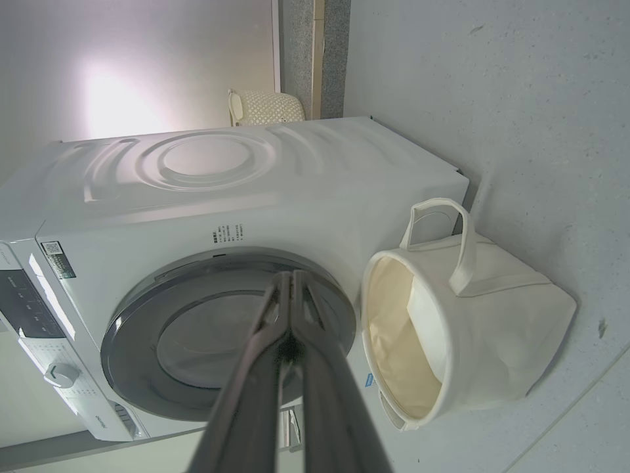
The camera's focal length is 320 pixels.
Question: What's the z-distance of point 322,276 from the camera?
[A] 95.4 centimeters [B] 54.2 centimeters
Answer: [B] 54.2 centimeters

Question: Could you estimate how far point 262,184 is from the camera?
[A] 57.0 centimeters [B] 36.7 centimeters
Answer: [A] 57.0 centimeters

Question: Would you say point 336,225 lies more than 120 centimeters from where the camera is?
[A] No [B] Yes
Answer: [A] No

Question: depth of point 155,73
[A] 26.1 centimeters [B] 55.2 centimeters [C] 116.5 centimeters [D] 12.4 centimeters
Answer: [C] 116.5 centimeters

